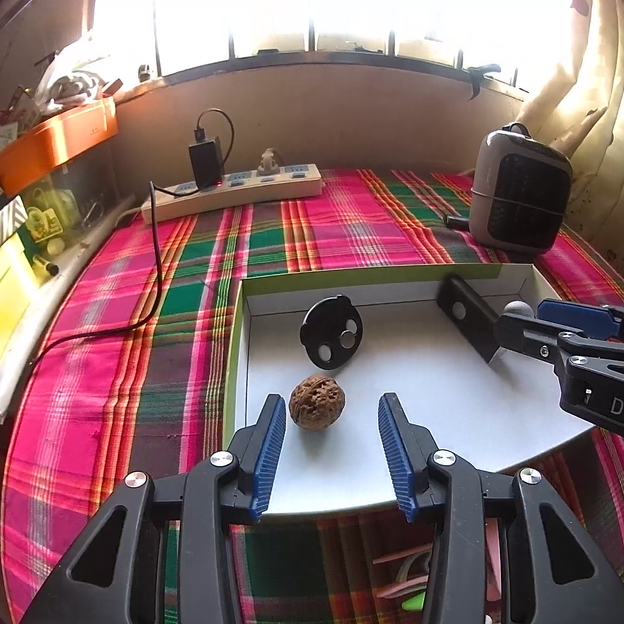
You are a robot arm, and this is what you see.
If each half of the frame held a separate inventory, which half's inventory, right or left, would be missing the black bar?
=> left
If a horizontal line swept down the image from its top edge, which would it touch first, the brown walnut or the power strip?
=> the power strip
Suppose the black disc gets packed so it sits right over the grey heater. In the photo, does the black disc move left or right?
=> right
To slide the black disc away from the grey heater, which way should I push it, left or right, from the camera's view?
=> left
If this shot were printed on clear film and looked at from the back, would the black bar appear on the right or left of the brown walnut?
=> left
